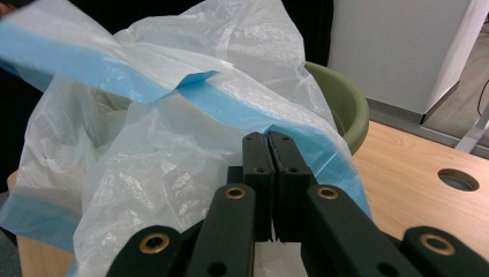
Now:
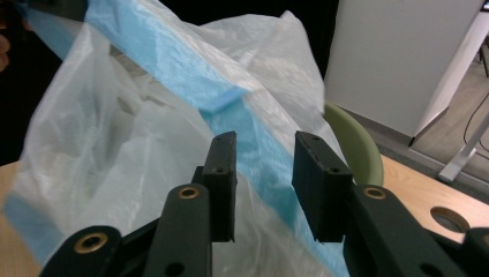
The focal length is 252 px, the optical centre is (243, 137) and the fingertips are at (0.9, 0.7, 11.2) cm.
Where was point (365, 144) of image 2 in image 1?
[352, 94]
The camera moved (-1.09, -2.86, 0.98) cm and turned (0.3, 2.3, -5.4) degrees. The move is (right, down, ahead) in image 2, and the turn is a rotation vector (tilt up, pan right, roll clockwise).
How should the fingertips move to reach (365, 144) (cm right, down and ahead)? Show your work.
Match in image 1: (352, 94)
Lens distortion: small
With the camera's turn undone = (352, 94) rotated by (-0.3, -2.3, 5.4) degrees = (344, 106)
Shift in y = 106 - 144 = -38 px
Pixels from centre = 106 - 137 = -31 px
Depth = (focal length × move down - pixels from centre × move ahead) / shift = (252 × (-2.86) - (-31) × 0.98) / (-38) = (-720.72 - (-30.38)) / (-38) = -690.34 / (-38) = 18.2 cm
Right of the camera = (x - centre x) × depth / focal length = (365 - 243) × 18.2 / 252 = 8.8 cm
Down from the camera = (y - centre y) × depth / focal length = (144 - 137) × 18.2 / 252 = 0.5 cm
From the fingertips = (right, down, depth) - fingertips = (8.8, 0.5, 18.2) - (0.9, 0.7, 11.2) = (7.9, -0.2, 7.0) cm
Between the fingers? no
